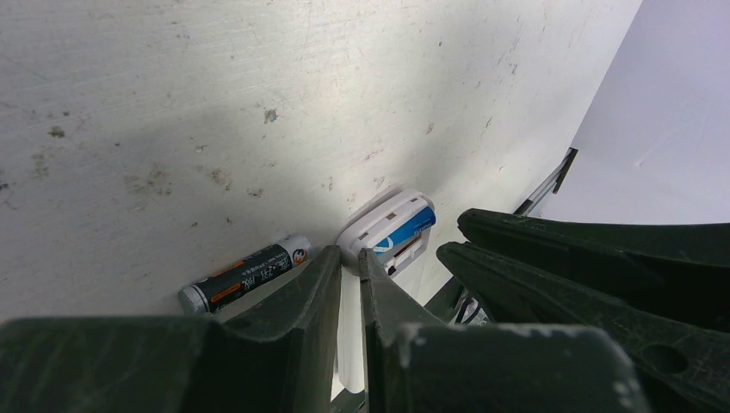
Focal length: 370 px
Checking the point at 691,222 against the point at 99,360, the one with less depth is the point at 99,360.
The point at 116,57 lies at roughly 63 millimetres from the camera.
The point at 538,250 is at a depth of 148 millimetres.
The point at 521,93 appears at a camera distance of 255 millimetres.
